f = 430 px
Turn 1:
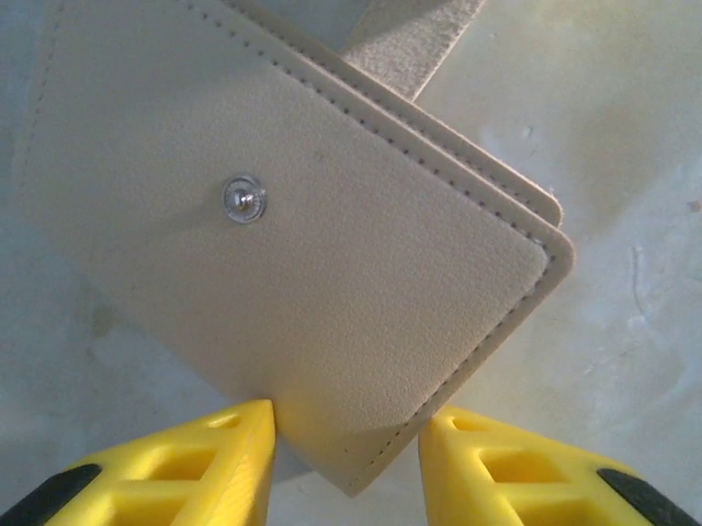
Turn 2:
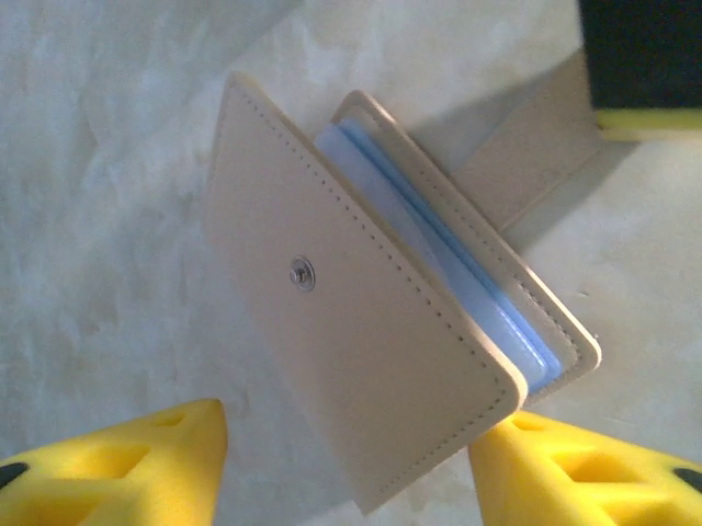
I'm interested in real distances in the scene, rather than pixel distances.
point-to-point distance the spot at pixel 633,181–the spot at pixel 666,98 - 4.5 centimeters
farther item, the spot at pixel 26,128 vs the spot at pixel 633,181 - the spot at pixel 26,128
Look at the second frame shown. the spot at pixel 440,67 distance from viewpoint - 12.5 centimeters
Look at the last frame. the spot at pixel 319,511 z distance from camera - 16.0 centimeters
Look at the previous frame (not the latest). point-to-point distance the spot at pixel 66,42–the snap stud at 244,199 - 5.1 centimeters
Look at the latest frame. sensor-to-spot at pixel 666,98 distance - 6.3 centimeters
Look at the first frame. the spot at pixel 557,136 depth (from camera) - 9.4 centimeters
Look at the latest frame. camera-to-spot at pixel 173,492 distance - 6.9 centimeters
